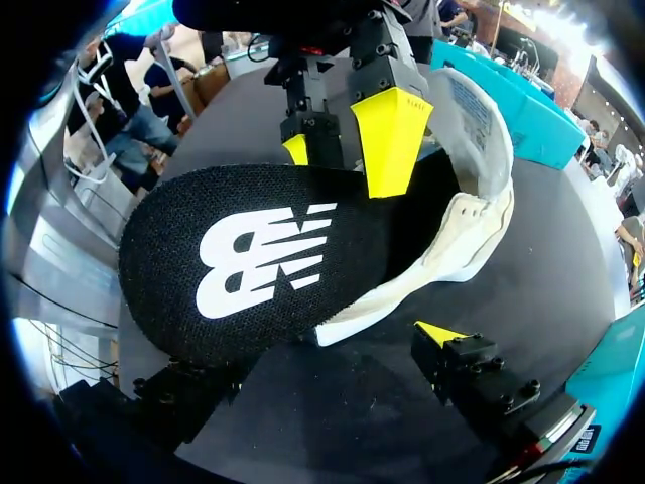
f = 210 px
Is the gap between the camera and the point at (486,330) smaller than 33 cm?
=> yes
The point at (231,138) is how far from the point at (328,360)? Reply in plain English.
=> Roughly 38.3 cm.
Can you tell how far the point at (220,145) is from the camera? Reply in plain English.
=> It's about 30.9 cm away.
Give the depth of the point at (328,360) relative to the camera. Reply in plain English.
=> Somewhere near 16.7 cm.
